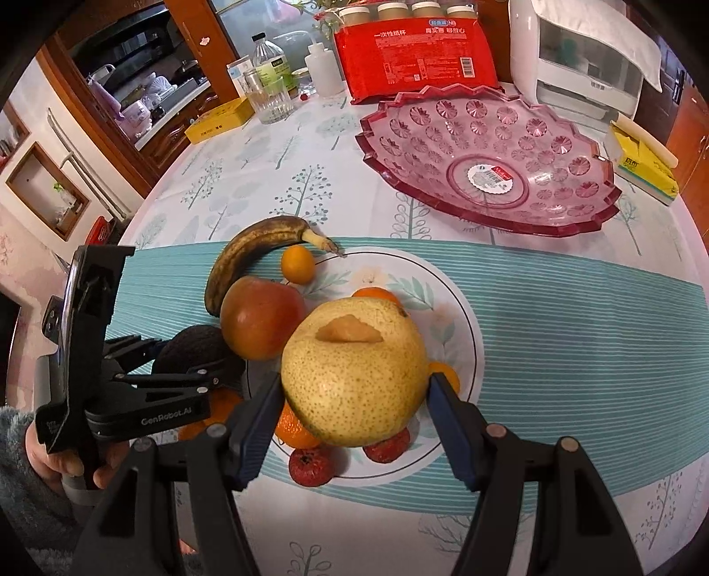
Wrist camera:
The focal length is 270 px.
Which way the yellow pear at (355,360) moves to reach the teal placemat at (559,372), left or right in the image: right.
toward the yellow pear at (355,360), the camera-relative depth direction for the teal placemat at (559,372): closer
